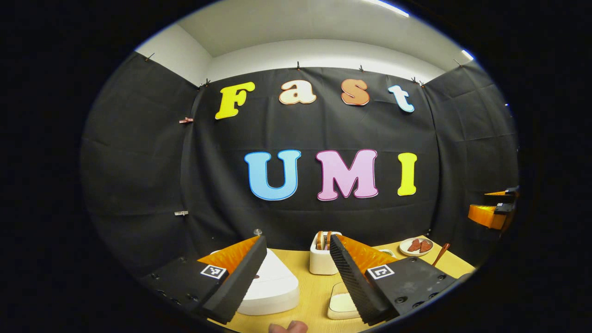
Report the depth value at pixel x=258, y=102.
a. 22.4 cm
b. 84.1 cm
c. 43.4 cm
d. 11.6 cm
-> b
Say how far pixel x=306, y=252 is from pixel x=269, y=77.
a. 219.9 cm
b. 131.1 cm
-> b
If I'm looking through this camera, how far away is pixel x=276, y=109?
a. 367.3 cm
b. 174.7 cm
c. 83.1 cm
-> c
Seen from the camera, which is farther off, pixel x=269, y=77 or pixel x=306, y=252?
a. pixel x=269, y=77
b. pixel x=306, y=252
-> a
